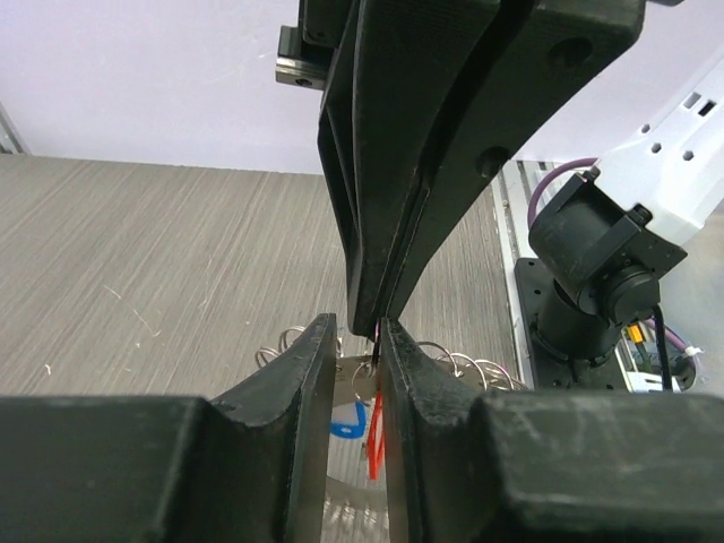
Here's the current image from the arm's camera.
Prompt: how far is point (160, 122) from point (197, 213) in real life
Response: 19.3 cm

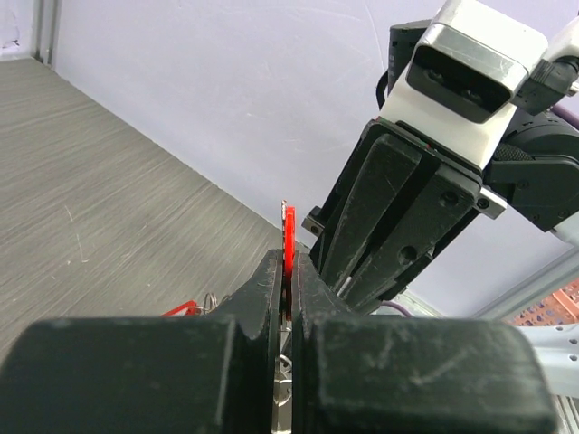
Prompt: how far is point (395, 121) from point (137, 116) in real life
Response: 65.6 cm

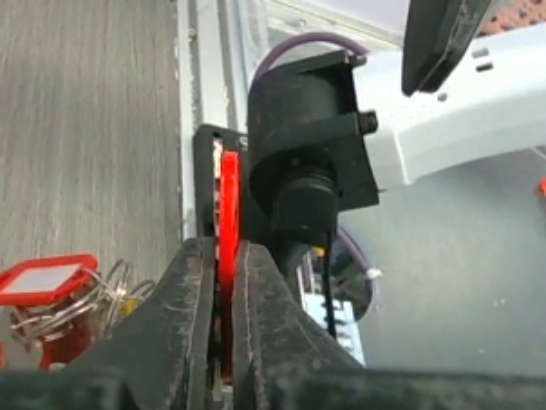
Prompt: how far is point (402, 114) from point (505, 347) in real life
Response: 27.5 cm

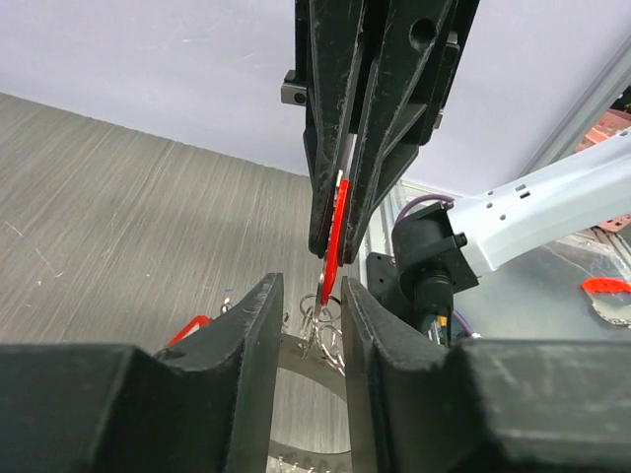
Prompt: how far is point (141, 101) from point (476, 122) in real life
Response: 53.8 cm

